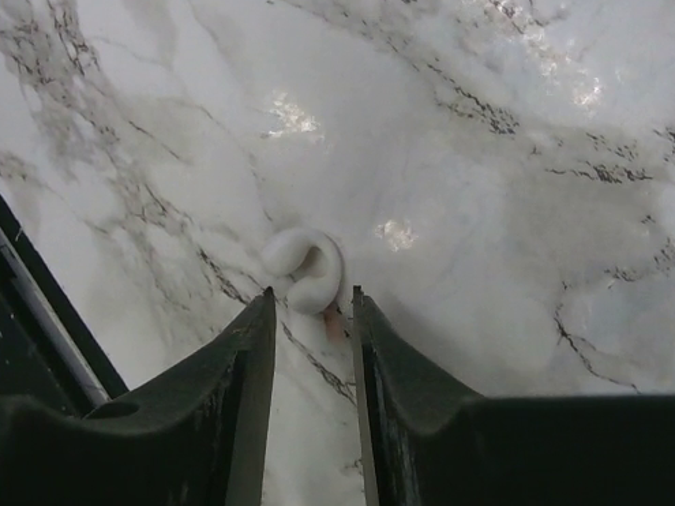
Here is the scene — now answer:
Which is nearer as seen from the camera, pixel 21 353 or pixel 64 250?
pixel 64 250

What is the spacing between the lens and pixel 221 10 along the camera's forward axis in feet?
0.574

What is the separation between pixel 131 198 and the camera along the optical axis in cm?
20.0

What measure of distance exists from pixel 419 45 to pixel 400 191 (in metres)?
0.042

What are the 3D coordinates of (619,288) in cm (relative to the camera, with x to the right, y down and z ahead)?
(7.5, 0.9, 14.2)

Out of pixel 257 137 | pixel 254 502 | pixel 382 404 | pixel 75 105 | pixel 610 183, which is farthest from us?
pixel 75 105

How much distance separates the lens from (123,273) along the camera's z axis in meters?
0.207

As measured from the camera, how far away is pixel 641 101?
0.439ft

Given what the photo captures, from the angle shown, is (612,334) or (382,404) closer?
(382,404)

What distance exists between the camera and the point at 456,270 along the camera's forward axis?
158 mm

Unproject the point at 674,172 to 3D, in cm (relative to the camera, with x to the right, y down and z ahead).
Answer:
(8.5, -2.0, 13.3)

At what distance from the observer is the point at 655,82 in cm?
13.2

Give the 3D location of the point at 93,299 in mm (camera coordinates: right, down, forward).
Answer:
(-98, 19, 214)

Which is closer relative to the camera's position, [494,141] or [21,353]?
[494,141]

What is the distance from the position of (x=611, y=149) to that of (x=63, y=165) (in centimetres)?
19.5

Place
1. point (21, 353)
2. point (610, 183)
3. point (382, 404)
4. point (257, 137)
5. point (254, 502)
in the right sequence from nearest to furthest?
point (382, 404) → point (254, 502) → point (610, 183) → point (257, 137) → point (21, 353)

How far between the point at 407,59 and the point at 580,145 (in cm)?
5.4

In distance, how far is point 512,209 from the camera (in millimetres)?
149

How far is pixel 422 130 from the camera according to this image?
0.156 meters

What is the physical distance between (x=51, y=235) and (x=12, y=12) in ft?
0.299

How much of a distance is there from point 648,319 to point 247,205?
124mm

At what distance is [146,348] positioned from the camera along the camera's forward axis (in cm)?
20.7

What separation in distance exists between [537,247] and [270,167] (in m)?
0.087
